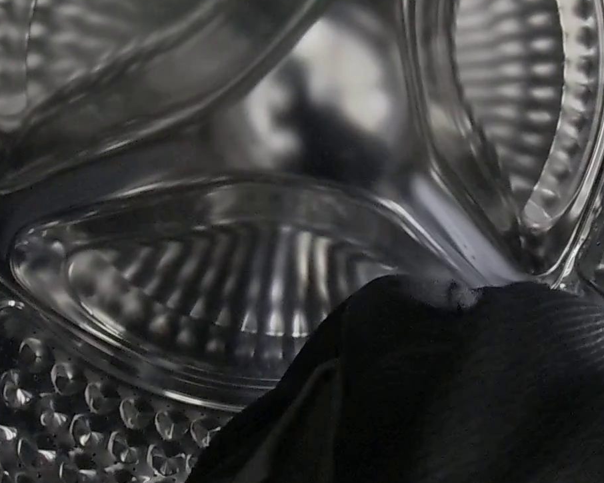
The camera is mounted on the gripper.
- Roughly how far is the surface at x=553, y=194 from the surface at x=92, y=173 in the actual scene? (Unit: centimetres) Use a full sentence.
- The estimated distance from the surface at x=92, y=173 to the surface at x=553, y=194 is 33.1 centimetres.
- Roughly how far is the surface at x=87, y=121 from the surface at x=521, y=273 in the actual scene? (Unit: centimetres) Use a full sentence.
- The estimated distance from the surface at x=521, y=273 to the surface at x=87, y=121 is 32.1 centimetres.
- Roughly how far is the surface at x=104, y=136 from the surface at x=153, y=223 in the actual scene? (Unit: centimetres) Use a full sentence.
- The estimated distance from the surface at x=153, y=223 to the surface at x=104, y=136 is 6.0 centimetres.
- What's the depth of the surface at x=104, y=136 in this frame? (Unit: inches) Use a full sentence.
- The distance between the lens and the surface at x=104, y=136 is 7.2 inches.
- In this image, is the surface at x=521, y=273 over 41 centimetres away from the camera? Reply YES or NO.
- NO
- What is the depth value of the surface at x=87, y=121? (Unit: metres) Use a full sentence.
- Measured from the camera, the surface at x=87, y=121 is 0.177 metres away.
